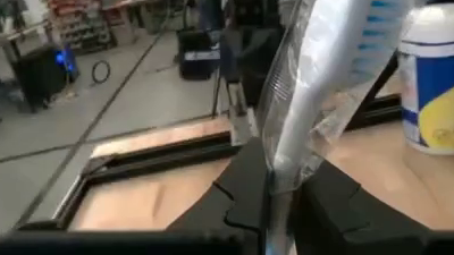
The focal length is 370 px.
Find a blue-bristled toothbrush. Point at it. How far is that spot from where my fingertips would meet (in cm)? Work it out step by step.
Where the fingertips would meet: pixel (275, 155), depth ≈ 11.0 cm
Blue-bristled toothbrush: pixel (363, 2), depth ≈ 6.9 cm
Ahead = object depth − fingertip depth = 6.9 − 11.0 = -4.1 cm
Right of the fingertips ≈ 1.3 cm
Down from the fingertips ≈ -3.6 cm
Total distance = √(ahead² + right² + down²) = √((-4.1)² + 1.3² + (-3.6)²) = 5.6 cm
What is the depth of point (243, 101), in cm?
47.1
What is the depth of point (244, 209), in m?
0.064
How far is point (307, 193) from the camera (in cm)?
7.8
